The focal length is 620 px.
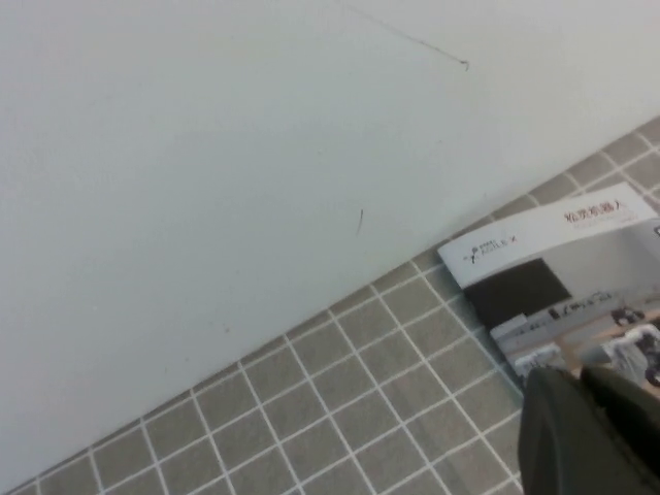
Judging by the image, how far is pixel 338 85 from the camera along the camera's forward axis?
1.462 ft

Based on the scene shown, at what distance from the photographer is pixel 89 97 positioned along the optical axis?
35.0 cm

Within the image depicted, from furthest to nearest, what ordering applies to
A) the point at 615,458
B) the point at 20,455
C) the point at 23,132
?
the point at 20,455 → the point at 23,132 → the point at 615,458

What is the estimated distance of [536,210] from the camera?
2.303 feet

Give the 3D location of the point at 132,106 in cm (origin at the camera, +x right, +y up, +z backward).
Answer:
(-11.3, 9.1, -36.8)

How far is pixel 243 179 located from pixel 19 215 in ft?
0.490

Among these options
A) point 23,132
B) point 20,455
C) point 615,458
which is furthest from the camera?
point 20,455

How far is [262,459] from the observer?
1.733 ft

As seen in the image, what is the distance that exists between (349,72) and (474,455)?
328 mm

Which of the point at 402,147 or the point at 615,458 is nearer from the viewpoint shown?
the point at 615,458

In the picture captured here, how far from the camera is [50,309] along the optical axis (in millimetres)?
441

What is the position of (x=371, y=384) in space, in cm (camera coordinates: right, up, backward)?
(4.1, -11.2, -57.2)

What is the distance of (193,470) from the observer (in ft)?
1.721

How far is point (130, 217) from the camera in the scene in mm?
423

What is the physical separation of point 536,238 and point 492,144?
0.135 metres

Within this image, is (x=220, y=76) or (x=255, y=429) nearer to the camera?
(x=220, y=76)

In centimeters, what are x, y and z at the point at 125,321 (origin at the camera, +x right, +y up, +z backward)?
(-15.6, -4.7, -48.9)

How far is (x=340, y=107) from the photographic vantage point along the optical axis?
462 millimetres

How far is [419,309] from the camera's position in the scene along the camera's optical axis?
62.3 centimetres

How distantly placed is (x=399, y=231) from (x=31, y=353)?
0.336 meters

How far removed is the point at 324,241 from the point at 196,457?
0.214 metres

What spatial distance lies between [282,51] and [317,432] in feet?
1.039

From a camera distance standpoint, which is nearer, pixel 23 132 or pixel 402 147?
pixel 23 132
